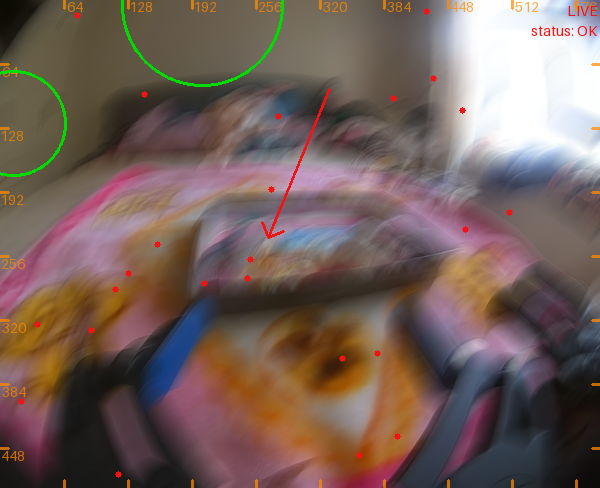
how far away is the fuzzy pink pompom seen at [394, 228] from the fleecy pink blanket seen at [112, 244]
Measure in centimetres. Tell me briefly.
My estimate is 42.2cm.
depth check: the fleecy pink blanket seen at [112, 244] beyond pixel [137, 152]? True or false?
false
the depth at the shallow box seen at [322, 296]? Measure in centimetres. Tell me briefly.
21.7cm or so.
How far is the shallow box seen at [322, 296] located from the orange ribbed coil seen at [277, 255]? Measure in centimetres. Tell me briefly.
Somewhere around 6.7cm.
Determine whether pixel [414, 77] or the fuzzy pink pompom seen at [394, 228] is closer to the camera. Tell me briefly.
Looks like the fuzzy pink pompom seen at [394, 228].
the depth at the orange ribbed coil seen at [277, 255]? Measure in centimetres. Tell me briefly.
Roughly 24.7cm.
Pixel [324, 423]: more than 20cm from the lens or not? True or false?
false
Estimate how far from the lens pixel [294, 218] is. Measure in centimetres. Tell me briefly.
It's roughly 41.3cm from the lens.
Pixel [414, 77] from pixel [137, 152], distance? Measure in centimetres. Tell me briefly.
That's roughly 262.6cm.
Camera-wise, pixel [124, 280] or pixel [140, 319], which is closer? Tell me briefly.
That would be pixel [140, 319].
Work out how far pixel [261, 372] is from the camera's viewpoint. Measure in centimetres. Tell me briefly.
Depth: 15.4cm.
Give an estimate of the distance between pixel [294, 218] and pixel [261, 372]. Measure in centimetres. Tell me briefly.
About 29.4cm apart.
